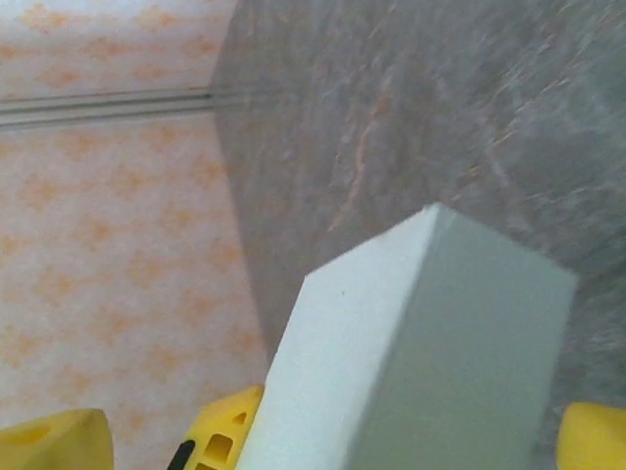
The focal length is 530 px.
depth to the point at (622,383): 23.1 cm
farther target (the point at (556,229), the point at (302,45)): the point at (302,45)
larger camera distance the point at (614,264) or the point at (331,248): the point at (331,248)
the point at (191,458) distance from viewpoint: 22.8 cm
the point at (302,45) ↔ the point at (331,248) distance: 19.3 cm
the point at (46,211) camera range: 79.0 cm
